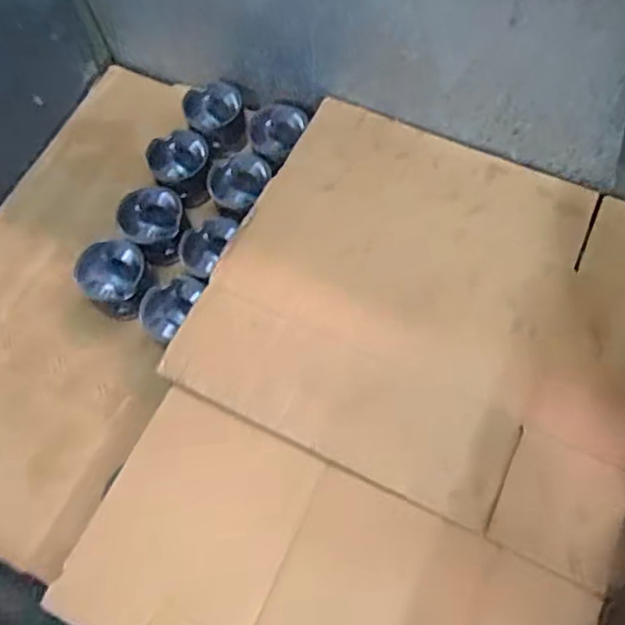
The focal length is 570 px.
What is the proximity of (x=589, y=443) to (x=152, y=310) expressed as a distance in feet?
1.75

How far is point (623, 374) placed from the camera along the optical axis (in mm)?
624

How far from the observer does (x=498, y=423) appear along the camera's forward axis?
62.4 centimetres

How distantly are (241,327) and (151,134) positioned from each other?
0.41 meters

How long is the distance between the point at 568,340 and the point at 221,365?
15.82 inches

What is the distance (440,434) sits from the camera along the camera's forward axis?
24.56 inches

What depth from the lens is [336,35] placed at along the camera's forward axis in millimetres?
699

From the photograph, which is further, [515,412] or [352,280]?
[352,280]

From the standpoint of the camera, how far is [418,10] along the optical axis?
0.62 m

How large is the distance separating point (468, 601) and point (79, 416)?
0.52 metres

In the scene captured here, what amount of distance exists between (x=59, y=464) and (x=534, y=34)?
2.461ft

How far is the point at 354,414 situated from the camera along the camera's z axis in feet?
2.08

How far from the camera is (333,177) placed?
747 millimetres

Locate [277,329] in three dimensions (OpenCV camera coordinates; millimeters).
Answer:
(-41, 20, 675)

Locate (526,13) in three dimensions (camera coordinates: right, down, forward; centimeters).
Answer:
(22.1, -30.9, 56.4)

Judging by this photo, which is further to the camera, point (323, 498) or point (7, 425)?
point (7, 425)

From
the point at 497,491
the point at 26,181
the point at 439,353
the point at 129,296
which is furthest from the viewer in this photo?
the point at 26,181

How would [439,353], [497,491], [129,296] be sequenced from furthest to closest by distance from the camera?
1. [129,296]
2. [439,353]
3. [497,491]

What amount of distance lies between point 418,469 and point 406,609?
0.13 m

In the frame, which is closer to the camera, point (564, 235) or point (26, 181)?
point (564, 235)

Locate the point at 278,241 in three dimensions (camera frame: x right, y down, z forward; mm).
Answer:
(-43, -91, 718)

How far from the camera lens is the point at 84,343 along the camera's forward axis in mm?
776

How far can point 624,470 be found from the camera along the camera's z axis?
59.1cm
